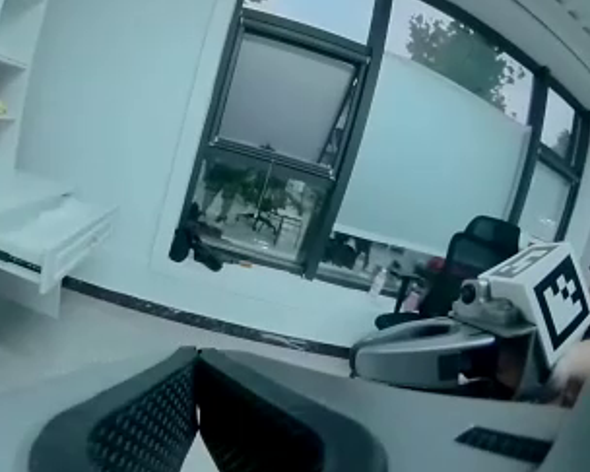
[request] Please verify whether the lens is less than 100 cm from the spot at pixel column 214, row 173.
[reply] no
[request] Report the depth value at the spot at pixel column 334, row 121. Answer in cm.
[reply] Looks like 192.0 cm.
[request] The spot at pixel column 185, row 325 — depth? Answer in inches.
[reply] It's about 66.9 in away.
